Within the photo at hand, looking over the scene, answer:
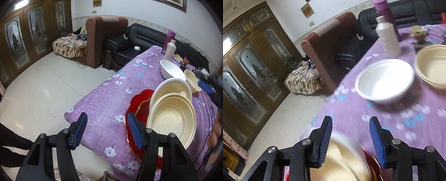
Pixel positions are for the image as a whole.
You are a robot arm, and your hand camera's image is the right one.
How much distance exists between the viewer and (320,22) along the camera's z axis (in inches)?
84.41

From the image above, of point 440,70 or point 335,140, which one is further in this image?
point 440,70

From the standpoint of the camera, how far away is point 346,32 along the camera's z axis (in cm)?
151.3

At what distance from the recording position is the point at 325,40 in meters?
1.312

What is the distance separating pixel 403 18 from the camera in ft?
3.401

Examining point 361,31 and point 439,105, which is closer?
point 439,105

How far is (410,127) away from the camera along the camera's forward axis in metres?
0.194

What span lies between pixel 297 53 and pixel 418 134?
346.1 centimetres

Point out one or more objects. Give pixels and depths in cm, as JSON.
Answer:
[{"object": "white plastic bottle", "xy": [388, 38], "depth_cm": 35.3}, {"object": "purple flask", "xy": [383, 11], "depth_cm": 39.4}]

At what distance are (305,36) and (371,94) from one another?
2.857m

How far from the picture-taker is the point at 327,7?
5.834ft

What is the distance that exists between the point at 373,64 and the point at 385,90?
87 mm

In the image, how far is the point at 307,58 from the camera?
2.652 m

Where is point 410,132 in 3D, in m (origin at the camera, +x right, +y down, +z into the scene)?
(0.145, 0.083, 0.188)

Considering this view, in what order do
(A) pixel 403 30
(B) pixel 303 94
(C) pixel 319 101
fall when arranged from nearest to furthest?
(A) pixel 403 30 < (C) pixel 319 101 < (B) pixel 303 94

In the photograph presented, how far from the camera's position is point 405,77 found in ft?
0.822

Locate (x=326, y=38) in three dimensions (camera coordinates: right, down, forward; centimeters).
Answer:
(-10.9, -61.3, 131.3)

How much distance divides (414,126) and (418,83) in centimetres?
12.7
